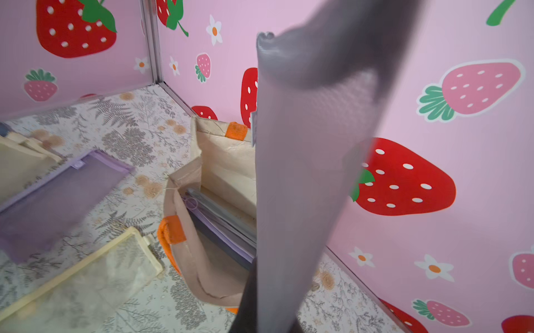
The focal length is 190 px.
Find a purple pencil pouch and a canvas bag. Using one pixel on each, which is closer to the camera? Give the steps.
Purple pencil pouch: pixel (54, 204), depth ≈ 40.7 cm
Canvas bag: pixel (221, 167), depth ≈ 45.9 cm
Compare the depths: 40.7 < 45.9
Answer: purple pencil pouch
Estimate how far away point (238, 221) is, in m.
0.378
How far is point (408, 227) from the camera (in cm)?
39.1
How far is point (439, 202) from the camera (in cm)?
33.5
